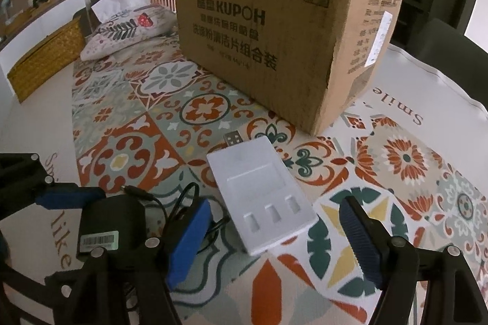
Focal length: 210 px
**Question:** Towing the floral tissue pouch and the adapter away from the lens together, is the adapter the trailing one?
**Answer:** yes

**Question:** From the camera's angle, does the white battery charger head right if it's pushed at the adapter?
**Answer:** no

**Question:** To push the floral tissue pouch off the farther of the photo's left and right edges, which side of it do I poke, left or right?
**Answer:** left

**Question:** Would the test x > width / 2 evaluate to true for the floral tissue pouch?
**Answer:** no

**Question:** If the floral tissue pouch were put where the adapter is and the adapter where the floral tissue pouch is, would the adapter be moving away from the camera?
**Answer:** yes

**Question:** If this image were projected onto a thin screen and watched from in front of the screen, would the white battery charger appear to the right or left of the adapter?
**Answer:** right

